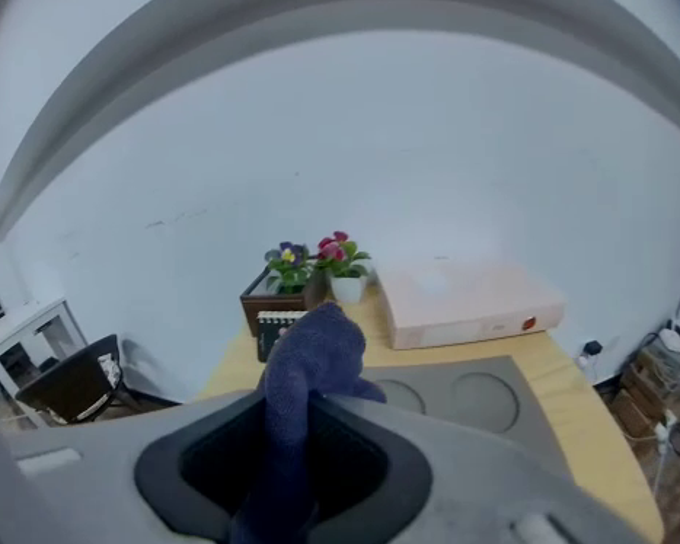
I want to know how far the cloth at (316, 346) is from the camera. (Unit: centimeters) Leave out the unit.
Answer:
9.7
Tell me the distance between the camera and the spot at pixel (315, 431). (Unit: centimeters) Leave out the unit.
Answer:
8.2
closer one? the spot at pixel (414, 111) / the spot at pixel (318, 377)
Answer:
spot at pixel (318, 377)
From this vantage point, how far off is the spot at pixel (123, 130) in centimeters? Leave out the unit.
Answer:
39.0
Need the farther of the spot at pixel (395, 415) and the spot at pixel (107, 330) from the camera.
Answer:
spot at pixel (107, 330)
